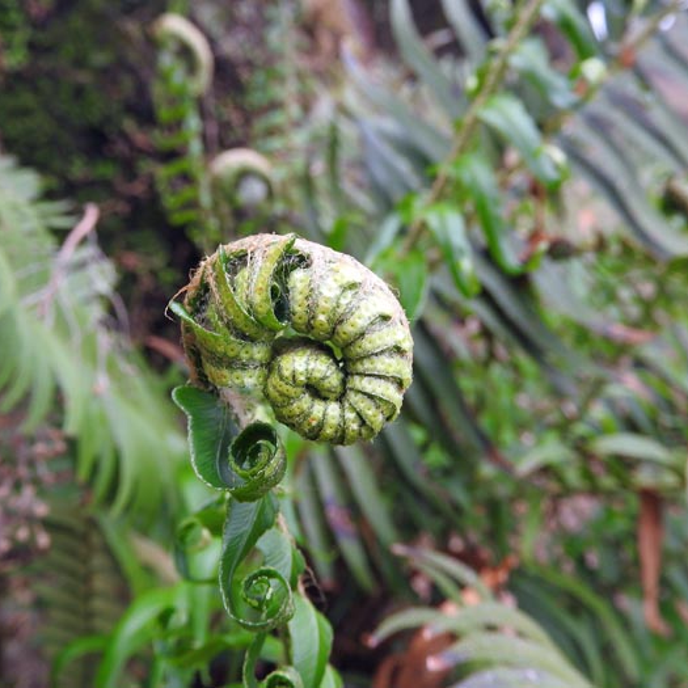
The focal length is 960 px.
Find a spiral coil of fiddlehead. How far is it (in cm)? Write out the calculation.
Position in the image: (320, 347)
Edges: (194, 274), (401, 395)
Size in pixels = sqrt((401 - 194)^2 + (395 - 274)^2) = 240 px
Physical size ≈ 3.4 cm
Depth = focal length * physical size / size in pixels = 960 * 3.4 / 240 = 13.6 cm
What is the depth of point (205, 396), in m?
0.15
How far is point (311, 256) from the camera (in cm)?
13.7
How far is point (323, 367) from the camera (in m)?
0.14
